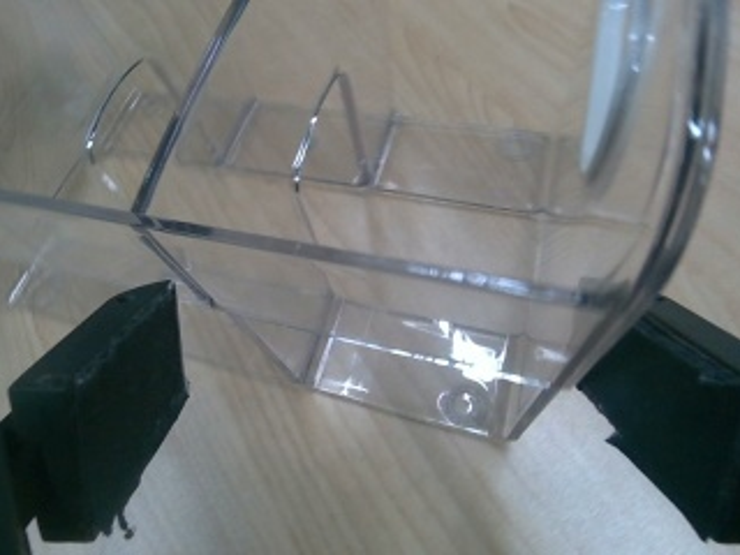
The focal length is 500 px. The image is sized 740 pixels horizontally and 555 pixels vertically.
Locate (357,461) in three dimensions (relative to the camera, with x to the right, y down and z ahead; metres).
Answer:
(-0.005, 0.067, 0.182)

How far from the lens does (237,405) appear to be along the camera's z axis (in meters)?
0.197

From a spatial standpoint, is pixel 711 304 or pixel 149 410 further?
pixel 711 304

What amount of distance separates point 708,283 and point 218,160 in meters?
0.226

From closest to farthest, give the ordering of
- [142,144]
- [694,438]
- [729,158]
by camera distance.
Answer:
[694,438] → [729,158] → [142,144]

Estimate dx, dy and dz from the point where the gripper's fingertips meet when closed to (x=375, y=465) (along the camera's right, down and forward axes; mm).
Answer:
(1, 61, 68)

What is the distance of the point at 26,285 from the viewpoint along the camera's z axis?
0.781 feet

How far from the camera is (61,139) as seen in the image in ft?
0.937

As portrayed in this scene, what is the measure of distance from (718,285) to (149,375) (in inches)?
8.06

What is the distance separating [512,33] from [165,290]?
0.256m

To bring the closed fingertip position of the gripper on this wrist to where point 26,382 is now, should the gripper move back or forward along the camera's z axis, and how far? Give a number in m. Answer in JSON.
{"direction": "back", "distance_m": 0.053}

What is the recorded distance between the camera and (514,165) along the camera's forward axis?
235mm

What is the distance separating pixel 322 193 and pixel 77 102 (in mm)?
182

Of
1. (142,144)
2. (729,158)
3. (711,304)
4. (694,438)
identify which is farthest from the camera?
(142,144)

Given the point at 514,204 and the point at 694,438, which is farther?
the point at 514,204

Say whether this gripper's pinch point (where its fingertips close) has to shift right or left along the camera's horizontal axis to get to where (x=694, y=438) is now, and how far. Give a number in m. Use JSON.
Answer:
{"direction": "right", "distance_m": 0.043}

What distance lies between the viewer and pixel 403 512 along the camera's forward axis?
0.173 m

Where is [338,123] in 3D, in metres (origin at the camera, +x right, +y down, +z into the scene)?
(-0.017, -0.080, 0.260)

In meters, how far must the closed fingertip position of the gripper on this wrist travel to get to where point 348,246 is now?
0.115

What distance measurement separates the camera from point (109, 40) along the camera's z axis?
0.324m

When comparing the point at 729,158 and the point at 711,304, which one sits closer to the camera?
the point at 711,304

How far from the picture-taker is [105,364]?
0.219 feet

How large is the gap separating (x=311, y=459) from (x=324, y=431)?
1.1 cm

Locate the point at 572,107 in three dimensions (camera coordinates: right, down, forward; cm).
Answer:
(9.6, -8.1, 24.6)

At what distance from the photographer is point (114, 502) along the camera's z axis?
0.224ft

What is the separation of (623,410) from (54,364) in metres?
0.087

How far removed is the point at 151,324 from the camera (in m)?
0.081
